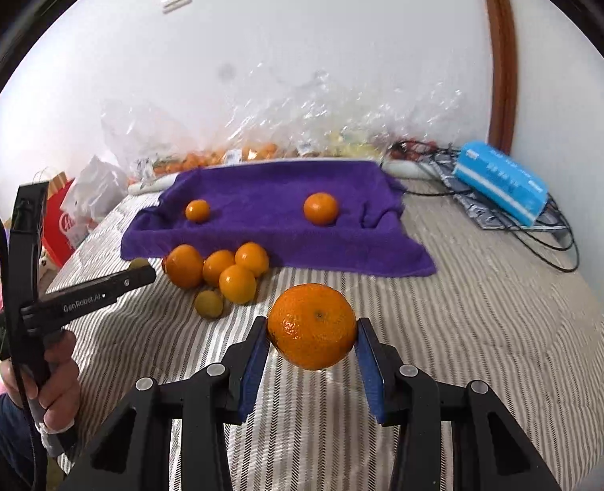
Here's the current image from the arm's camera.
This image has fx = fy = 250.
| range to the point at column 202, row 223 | 0.327 m |
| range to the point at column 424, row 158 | 0.377 m |
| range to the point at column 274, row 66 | 0.440 m |
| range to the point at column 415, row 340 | 0.165 m |
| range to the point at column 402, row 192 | 0.339 m |
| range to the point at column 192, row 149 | 0.540 m |
